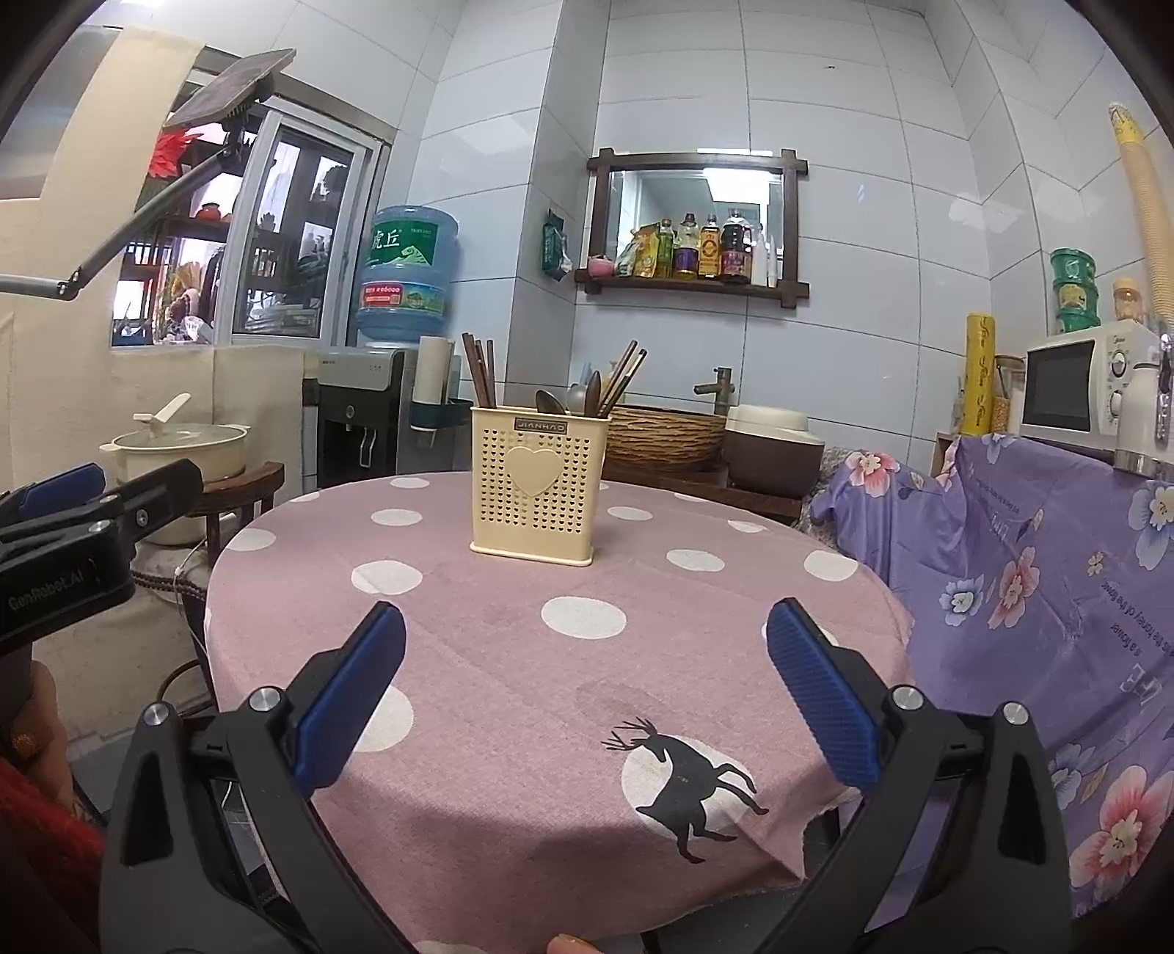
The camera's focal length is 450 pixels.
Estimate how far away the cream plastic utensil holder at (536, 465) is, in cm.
46.8
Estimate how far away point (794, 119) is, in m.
1.09
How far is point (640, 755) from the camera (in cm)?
20.6
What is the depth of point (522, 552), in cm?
47.5
